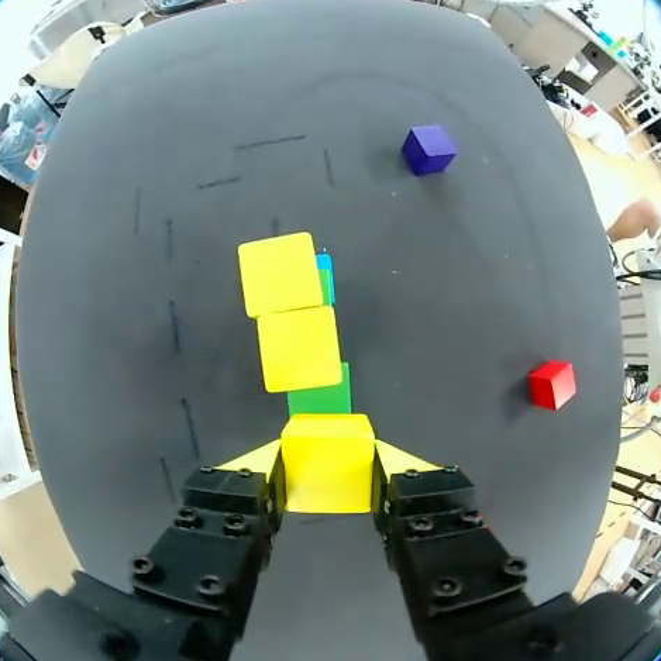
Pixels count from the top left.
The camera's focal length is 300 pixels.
Operator: Planning a pinch grasp on the small yellow cube at (299, 340): how wide is it (mm)?
Robot: approximately 29 mm
Operator: Need the closer of the green cube at (327, 399) and the red cube at (553, 381) to the camera.
Robot: the green cube
Operator: Compute the depth of the purple cube at (430, 148) in camera coordinates. I need it in mm.
Robot: approximately 183 mm
